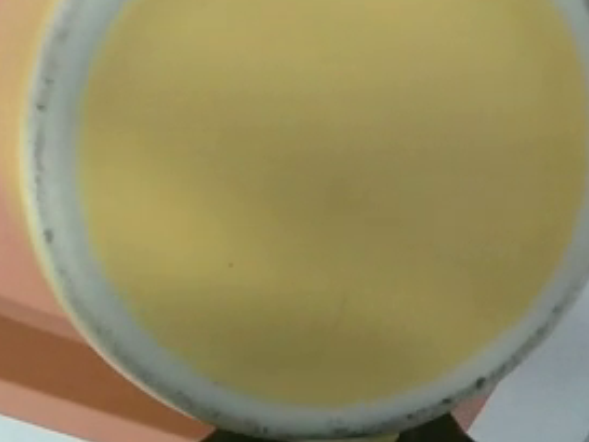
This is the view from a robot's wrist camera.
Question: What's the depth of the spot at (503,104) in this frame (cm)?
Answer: 8.4 cm

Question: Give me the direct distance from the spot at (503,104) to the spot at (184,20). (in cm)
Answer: 3.2 cm

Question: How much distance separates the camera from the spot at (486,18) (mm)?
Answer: 82 mm

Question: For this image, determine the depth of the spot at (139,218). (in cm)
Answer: 8.1 cm

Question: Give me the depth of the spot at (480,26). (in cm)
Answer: 8.2 cm

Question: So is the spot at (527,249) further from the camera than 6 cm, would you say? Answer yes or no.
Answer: yes

